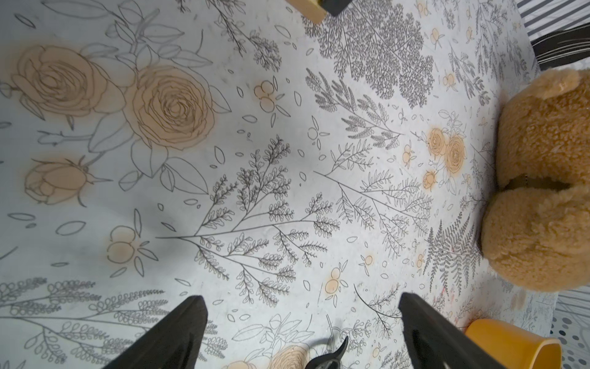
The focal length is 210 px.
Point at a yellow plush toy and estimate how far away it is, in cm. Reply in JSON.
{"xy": [535, 231], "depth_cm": 21.4}
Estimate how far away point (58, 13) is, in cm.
8.6
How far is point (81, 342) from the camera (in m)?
0.097
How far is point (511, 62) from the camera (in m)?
0.297
